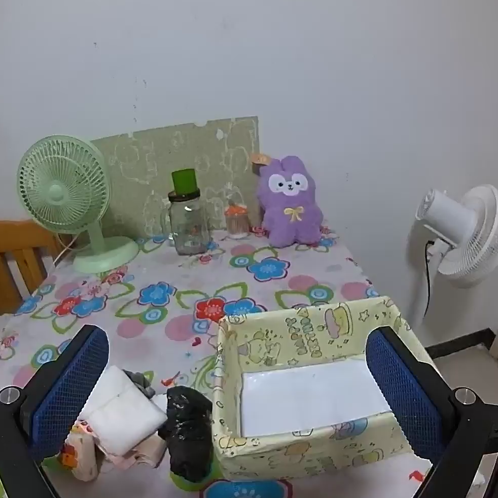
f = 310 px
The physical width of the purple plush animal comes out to 12.4 cm.
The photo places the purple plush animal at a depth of 68.3 cm.
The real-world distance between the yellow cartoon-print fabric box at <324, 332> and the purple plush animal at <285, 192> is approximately 40.9 cm.
